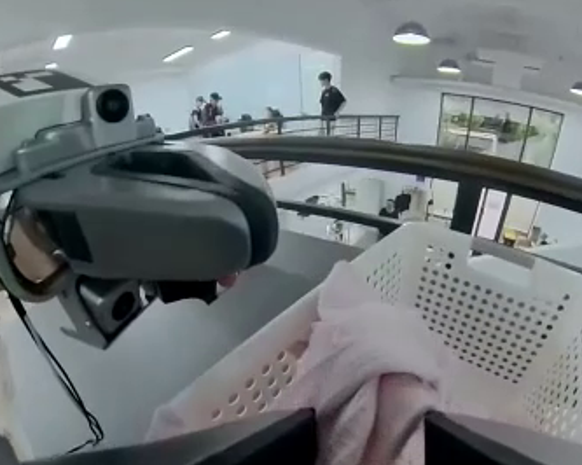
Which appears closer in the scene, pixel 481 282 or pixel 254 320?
pixel 481 282

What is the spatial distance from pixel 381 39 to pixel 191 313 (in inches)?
258.22

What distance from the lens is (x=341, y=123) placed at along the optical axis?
5.250m

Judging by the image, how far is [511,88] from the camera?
4.158m

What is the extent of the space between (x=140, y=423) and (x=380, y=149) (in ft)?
2.525

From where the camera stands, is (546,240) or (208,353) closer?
(208,353)

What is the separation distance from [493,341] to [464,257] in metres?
0.129

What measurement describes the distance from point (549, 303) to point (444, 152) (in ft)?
1.504

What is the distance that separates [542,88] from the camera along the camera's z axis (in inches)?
143.35

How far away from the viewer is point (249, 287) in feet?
1.983

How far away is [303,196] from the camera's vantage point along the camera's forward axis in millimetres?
4197

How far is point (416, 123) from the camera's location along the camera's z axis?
6.338m

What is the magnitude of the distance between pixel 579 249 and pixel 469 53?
5.420 m

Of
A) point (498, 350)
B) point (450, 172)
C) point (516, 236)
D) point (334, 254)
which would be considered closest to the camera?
point (498, 350)

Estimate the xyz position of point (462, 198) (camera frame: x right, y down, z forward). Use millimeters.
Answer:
(421, -103, 573)

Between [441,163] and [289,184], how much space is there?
353.9 cm

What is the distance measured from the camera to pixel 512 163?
464 mm

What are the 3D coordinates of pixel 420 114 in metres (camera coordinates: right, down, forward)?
(3.154, -3.218, 6.169)

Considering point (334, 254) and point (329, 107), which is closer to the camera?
point (334, 254)

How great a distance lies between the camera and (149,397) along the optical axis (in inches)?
14.81

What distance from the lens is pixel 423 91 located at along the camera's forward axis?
5.792 metres

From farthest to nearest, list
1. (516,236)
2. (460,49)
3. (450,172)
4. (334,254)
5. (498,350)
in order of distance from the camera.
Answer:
(516,236), (460,49), (334,254), (450,172), (498,350)

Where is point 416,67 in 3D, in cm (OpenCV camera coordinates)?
(271.9, -412.2, 550.0)
